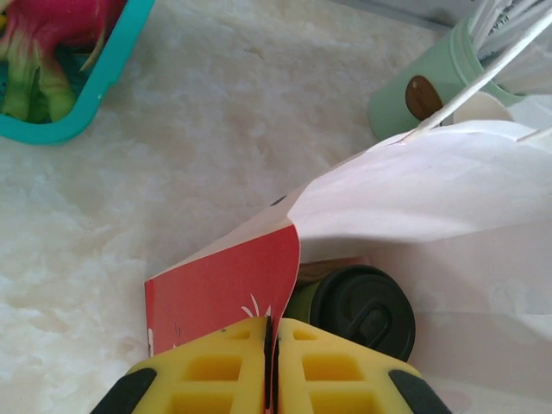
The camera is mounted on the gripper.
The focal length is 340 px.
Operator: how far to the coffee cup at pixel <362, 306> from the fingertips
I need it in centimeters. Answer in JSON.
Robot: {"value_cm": 16.9}
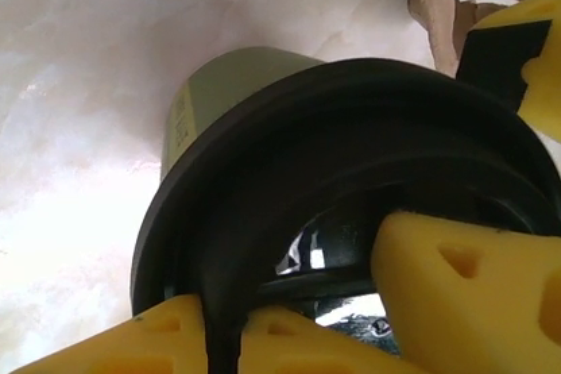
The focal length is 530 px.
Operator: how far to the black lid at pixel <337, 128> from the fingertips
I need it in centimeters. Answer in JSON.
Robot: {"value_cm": 4.0}
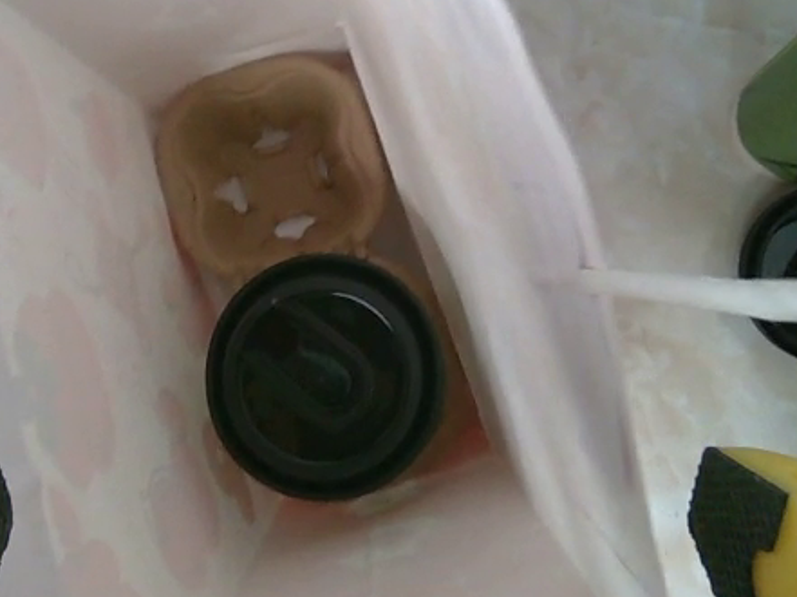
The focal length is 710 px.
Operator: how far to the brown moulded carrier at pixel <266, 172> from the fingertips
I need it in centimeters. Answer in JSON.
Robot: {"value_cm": 27.7}
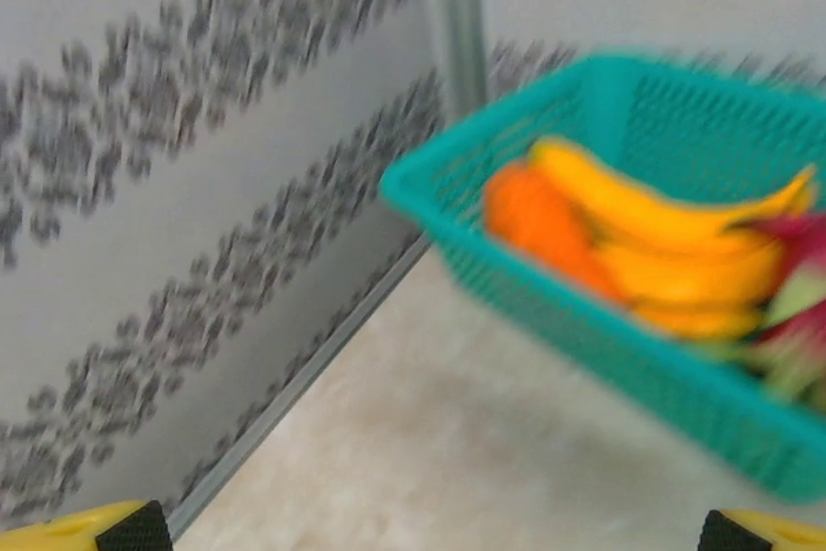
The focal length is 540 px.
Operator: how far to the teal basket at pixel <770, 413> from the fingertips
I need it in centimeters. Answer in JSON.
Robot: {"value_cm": 18.2}
